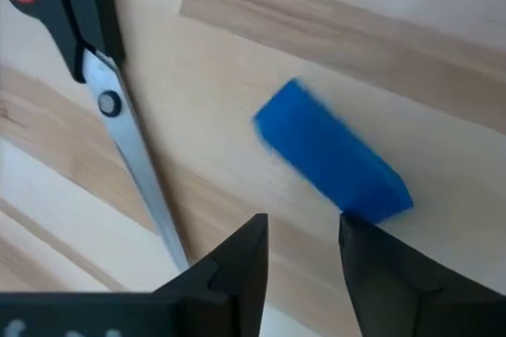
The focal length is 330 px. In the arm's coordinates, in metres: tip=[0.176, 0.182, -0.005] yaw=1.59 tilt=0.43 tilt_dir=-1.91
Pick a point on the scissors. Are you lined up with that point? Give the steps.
Scissors: pixel (109, 98)
Going straight down, the gripper lands at: (312, 220)
Gap right in the image ≈ -0.082 m
Gap up in the image ≈ 0.041 m
Image right, in the arm's axes = (cos(yaw), sin(yaw)) = (cos(1.59), sin(1.59)) = (-0.019, 1.000)
Image up, in the arm's axes = (-sin(yaw), cos(yaw)) = (-1.000, -0.019)
Move = gap right × image right + gap up × image up = -0.082 × (-0.019, 1.000) + 0.041 × (-1.000, -0.019) = (-0.039, -0.083) m
New position = tip + move = (0.176, 0.182) + (-0.039, -0.083) = (0.137, 0.099) m
Length of the move = √((-0.039)² + (-0.083)²) = 0.092 m
Lined up (within 0.02 m)? 0.092 ≥ 0.02, so no
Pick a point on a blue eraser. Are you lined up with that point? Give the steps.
Blue eraser: pixel (334, 169)
Going straight down, the gripper lands at: (312, 220)
Gap right in the image ≈ 0.007 m
Gap up in the image ≈ 0.019 m
Image right, in the arm's axes = (cos(yaw), sin(yaw)) = (cos(1.59), sin(1.59)) = (-0.019, 1.000)
Image up, in the arm's axes = (-sin(yaw), cos(yaw)) = (-1.000, -0.019)
Move = gap right × image right + gap up × image up = 0.007 × (-0.019, 1.000) + 0.019 × (-1.000, -0.019) = (-0.019, 0.007) m
New position = tip + move = (0.176, 0.182) + (-0.019, 0.007) = (0.157, 0.189) m
Length of the move = √((-0.019)² + 0.007²) = 0.02025 m
Lined up (within 0.02 m)? 0.02025 ≥ 0.02, so no
